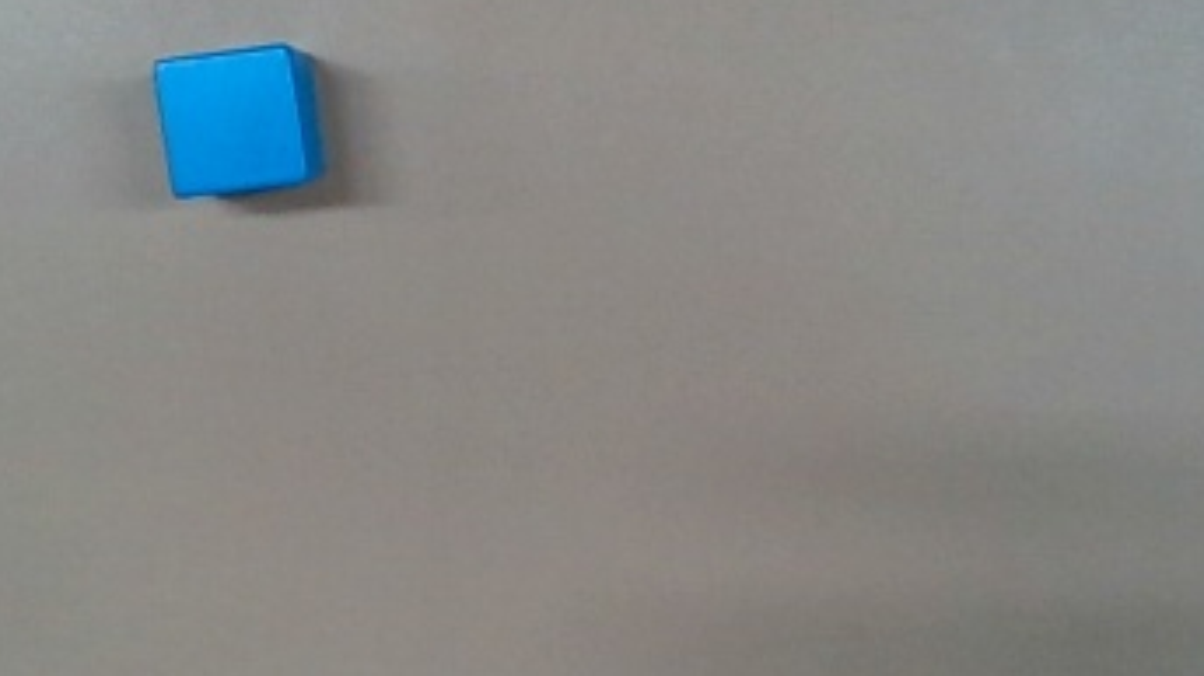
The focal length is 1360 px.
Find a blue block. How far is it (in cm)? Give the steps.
Location: (239, 110)
Edge pixels: (161, 132), (317, 111)
Span in the image = sqrt((317 - 161)^2 + (132 - 111)^2) = 157 px
Physical span ≈ 5.6 cm
Distance = focal length * physical span / span in the image = 1360 * 5.6 / 157 = 48.5 cm
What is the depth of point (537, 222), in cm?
53.1
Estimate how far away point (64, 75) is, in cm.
52.4
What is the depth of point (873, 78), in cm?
52.0
